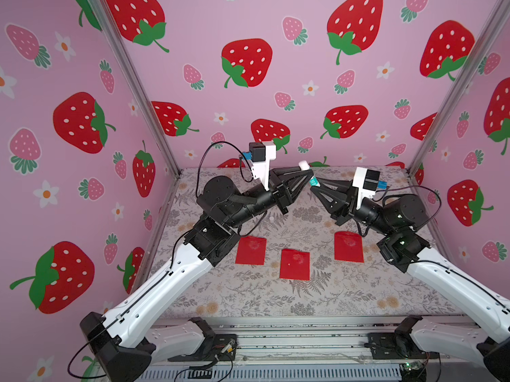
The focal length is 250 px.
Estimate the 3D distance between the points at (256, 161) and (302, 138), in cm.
71.3
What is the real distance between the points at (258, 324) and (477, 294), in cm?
62.8
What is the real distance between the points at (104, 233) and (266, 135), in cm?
71.9
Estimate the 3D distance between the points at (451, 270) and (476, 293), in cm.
5.1
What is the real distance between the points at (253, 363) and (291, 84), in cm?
95.7
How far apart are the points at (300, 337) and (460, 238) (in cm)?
70.2
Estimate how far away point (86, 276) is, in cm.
70.6
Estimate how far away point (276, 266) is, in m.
0.928
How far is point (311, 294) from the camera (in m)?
0.861
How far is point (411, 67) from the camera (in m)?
0.901
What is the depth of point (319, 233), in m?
1.014
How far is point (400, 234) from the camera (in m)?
0.512
